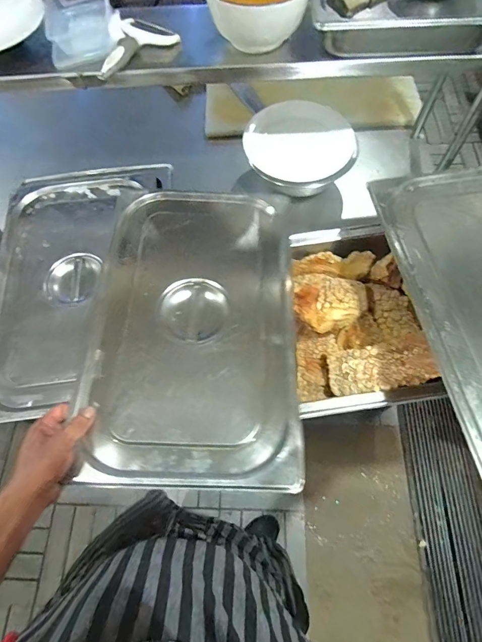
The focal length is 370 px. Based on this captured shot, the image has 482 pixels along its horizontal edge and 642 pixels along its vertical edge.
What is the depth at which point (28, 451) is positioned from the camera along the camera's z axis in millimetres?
458

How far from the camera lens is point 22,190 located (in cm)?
82.4

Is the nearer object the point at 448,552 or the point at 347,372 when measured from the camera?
the point at 347,372

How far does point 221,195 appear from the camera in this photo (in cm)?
72.1

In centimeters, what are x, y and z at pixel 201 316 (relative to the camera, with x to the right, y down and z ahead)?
(-6.5, -0.8, 60.4)

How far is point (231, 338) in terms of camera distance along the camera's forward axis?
570 millimetres

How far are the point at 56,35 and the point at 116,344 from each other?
0.560 meters

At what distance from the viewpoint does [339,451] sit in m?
1.422

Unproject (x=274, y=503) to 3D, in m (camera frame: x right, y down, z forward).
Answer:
(0.123, 0.670, 1.343)

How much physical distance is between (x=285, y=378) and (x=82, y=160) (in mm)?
1079

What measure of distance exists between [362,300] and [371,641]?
3.598 feet

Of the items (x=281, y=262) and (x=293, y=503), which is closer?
(x=281, y=262)

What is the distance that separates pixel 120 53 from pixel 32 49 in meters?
0.161

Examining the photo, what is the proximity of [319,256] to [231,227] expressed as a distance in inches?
7.51

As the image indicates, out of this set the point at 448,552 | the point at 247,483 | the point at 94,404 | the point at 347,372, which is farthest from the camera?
the point at 448,552

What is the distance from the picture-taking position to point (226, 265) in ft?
2.167

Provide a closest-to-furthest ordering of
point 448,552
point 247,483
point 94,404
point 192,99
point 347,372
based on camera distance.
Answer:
1. point 247,483
2. point 94,404
3. point 347,372
4. point 192,99
5. point 448,552

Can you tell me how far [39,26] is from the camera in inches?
24.90

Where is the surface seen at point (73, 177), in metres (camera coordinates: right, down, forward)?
(-0.387, -0.331, 0.843)

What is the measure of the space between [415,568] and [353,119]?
4.482ft

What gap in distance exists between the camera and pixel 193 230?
0.683m

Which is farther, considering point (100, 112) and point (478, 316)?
point (100, 112)

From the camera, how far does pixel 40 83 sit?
27.16 inches
